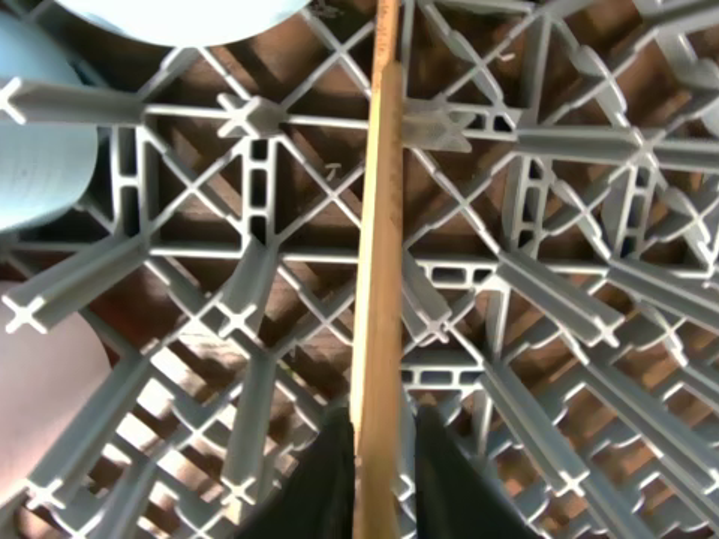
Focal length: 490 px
Q1. Where along the depth axis is pixel (679, 375), counting from the camera, in cm? Roughly is fine. Digits only.
A1. 24

Q2. Estimate how far from the lens pixel (193, 274) is. (in cm) Roughly is fine. Digits only.
A2. 21

Q3. Any idea how far pixel (180, 337) is from pixel (441, 394), in cm? Roughly is fine. Digits only.
A3. 13

Q4. Camera-to-pixel (622, 219) range, in cm? Roughly is fine. Digits only.
A4. 21

Q5. What's the camera's distance to pixel (56, 313), in cm? Roughly is fine. Digits only.
A5. 13

Q6. Pixel (397, 36): less than 33 centimetres from camera? (yes/no)
A6. yes

Q7. distance camera pixel (180, 337)
(in cm) Roughly is fine. Digits only.
A7. 23

Q8. what depth is pixel (441, 394) at
(in cm) Roughly is fine. Digits only.
A8. 23

